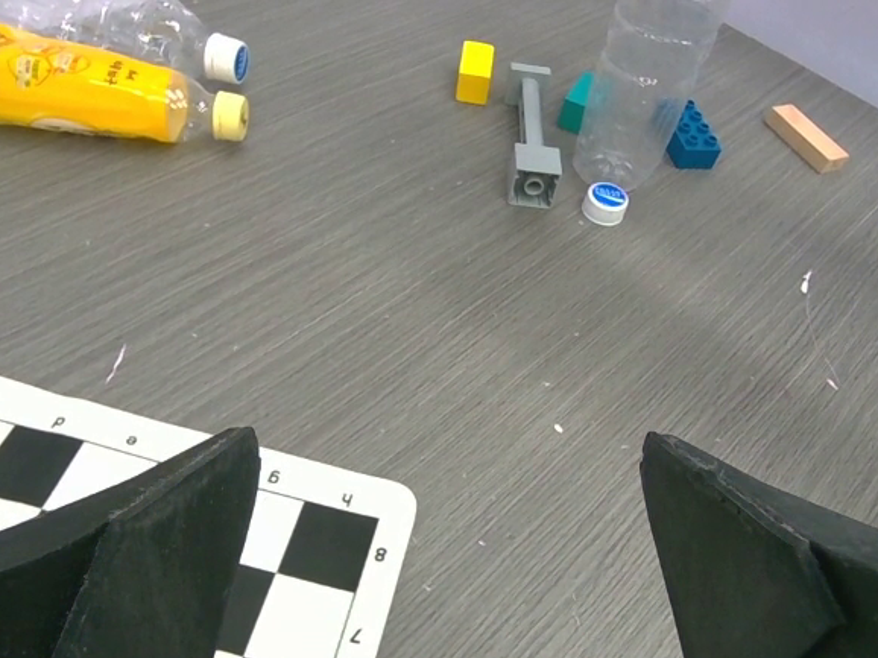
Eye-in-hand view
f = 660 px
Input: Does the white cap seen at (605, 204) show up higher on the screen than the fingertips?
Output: yes
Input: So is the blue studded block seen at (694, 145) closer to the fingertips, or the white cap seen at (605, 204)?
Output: the white cap
